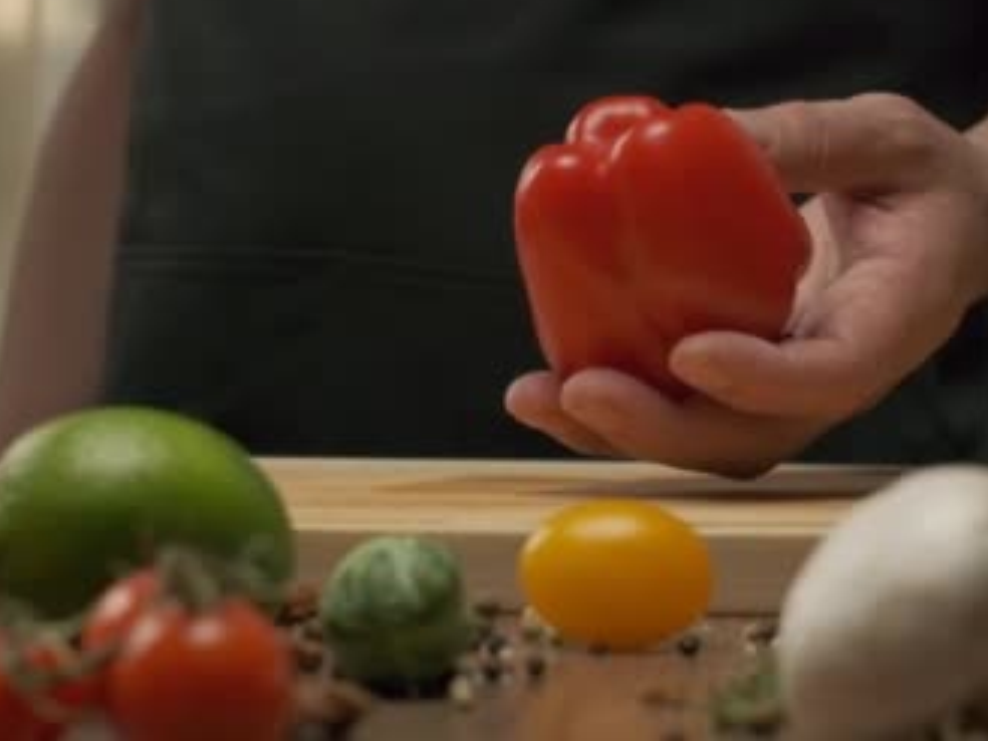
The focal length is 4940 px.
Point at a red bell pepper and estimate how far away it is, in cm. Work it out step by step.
Position in the image: (652, 236)
Opposite edges: (522, 272), (790, 200)
Size in the image = sqrt((790 - 522)^2 + (272 - 200)^2) = 278 px
Real size ≈ 8.2 cm
Distance from the camera = focal length * real size / size in the image = 4940 * 8.2 / 278 = 145.7 cm
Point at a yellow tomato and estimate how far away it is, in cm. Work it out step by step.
Position in the image: (615, 573)
Opposite edges: (519, 567), (712, 579)
Size in the image = sqrt((712 - 519)^2 + (579 - 567)^2) = 193 px
Real size ≈ 4.4 cm
Distance from the camera = focal length * real size / size in the image = 4940 * 4.4 / 193 = 112.6 cm
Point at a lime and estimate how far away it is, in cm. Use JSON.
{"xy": [121, 504], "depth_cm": 104.2}
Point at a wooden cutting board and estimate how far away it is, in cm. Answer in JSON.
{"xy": [715, 504], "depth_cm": 135.6}
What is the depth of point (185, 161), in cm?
177.9
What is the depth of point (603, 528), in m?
1.119
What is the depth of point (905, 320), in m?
1.432
